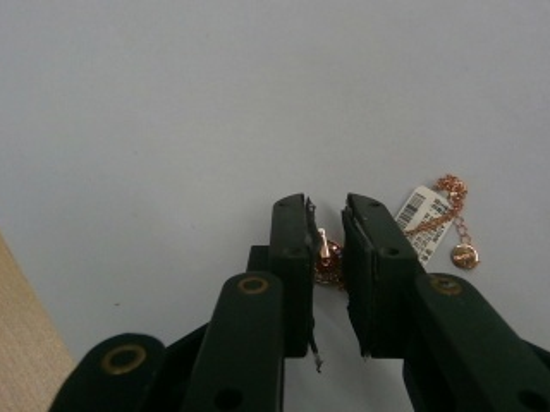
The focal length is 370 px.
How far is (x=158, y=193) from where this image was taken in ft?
0.41

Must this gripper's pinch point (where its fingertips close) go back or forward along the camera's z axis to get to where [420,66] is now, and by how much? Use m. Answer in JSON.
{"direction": "forward", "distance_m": 0.020}

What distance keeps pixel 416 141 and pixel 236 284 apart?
0.08 metres

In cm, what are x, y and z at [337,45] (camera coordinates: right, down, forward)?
(2.3, -6.0, 13.7)

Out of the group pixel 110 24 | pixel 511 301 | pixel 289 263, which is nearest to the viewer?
pixel 289 263

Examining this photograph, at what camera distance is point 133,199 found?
12.4 cm

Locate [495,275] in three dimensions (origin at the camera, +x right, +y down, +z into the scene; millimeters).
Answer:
(66, 21, 107)

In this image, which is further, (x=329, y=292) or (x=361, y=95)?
(x=361, y=95)

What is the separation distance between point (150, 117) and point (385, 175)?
83 mm

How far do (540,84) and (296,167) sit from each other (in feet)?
0.30

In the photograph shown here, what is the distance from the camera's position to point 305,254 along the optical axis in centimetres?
7.5

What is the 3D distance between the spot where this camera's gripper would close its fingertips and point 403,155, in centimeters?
3.7

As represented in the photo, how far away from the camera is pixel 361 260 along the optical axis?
78 millimetres

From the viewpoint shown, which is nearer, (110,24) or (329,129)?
(329,129)

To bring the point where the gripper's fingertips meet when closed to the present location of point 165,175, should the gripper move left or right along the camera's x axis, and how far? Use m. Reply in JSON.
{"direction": "left", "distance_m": 0.051}

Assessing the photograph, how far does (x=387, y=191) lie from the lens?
11.8 cm

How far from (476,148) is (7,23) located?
0.593ft

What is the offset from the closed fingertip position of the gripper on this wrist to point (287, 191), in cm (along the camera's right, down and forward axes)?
(-1.1, -1.1, 0.9)

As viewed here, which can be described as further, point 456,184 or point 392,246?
point 456,184

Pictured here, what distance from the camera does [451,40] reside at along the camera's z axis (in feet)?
0.44

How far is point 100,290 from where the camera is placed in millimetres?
115

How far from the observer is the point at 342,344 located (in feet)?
0.35

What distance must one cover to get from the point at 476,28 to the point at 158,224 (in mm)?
135

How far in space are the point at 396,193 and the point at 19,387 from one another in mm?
137

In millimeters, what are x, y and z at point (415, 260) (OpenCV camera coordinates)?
(27, 10, 71)

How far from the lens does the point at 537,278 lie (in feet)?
0.35

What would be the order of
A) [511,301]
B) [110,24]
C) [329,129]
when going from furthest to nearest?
1. [110,24]
2. [329,129]
3. [511,301]
